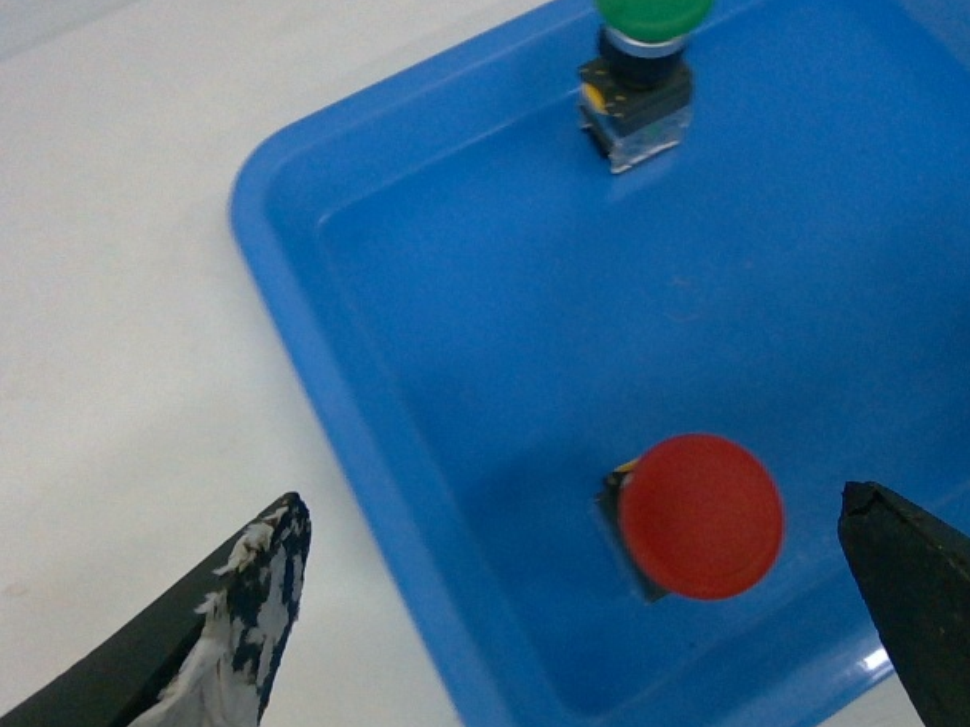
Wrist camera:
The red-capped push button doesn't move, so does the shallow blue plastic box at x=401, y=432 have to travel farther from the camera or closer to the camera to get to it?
closer
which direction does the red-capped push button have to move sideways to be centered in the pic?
left
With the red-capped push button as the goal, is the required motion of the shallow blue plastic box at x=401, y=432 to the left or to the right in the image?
right
